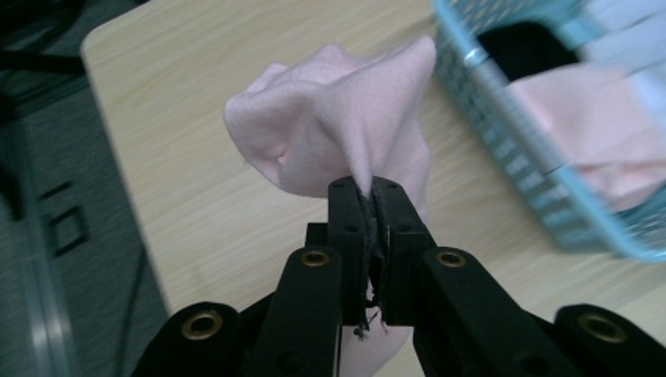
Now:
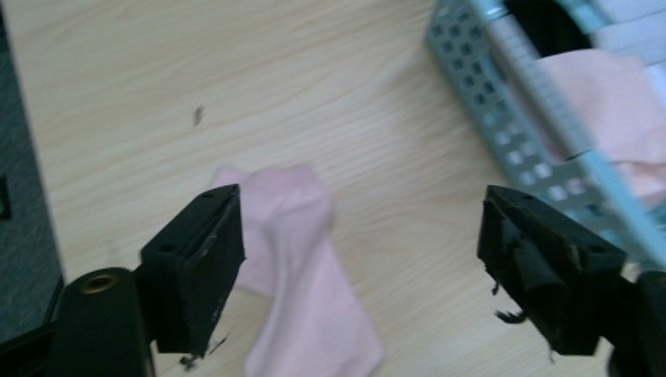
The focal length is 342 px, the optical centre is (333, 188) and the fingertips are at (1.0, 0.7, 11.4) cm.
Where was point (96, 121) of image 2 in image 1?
[171, 167]
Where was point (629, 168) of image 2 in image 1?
[615, 169]
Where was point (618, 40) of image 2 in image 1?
[605, 51]
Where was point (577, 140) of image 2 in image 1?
[549, 160]
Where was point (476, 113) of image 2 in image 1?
[478, 131]
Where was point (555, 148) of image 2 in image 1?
[534, 165]
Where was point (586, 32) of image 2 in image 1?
[572, 47]
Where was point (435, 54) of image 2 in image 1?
[440, 82]
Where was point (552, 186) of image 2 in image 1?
[540, 193]
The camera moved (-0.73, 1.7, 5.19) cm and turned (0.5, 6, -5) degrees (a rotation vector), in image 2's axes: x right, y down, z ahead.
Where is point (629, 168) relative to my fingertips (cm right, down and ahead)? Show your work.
Same point in image 1: (615, 169)
Lens distortion: small
Corrected for the turn = (615, 169) rotated by (-0.5, -6, 5) degrees = (560, 195)
Parallax in x = 560 − 629 = -69 px
Pixels from centre = 560 − 333 = 227 px
Depth = (focal length × move right − pixels from centre × move ahead) ÷ parallax = (342 × (-0.73) − 227 × 5.19) ÷ (-69) = (-249.66 − 1178.13) ÷ (-69) = -1427.79 ÷ (-69) = 20.7 cm
Right of the camera ≈ 18.1 cm
Down from the camera ≈ -1.2 cm
From the fingertips = (right, down, depth) − fingertips = (18.1, -1.2, 20.7) − (1.0, 0.7, 11.4) = (17.1, -1.9, 9.3) cm
Would closing now pinch that exact spot? no
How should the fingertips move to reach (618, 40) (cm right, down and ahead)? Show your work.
Same point in image 1: (605, 51)
Lens distortion: small
Corrected for the turn = (605, 51) rotated by (-0.5, -6, 5) degrees = (560, 85)
Parallax in x = 560 − 618 = -58 px
Pixels from centre = 560 − 333 = 227 px
Depth = (focal length × move right − pixels from centre × move ahead) ÷ parallax = (342 × (-0.73) − 227 × 5.19) ÷ (-58) = (-249.66 − 1178.13) ÷ (-58) = -1427.79 ÷ (-58) = 24.6 cm
Right of the camera ≈ 20.7 cm
Down from the camera ≈ -10.9 cm
From the fingertips = (right, down, depth) − fingertips = (20.7, -10.9, 24.6) − (1.0, 0.7, 11.4) = (19.7, -11.6, 13.2) cm
Would closing now pinch that exact spot? no
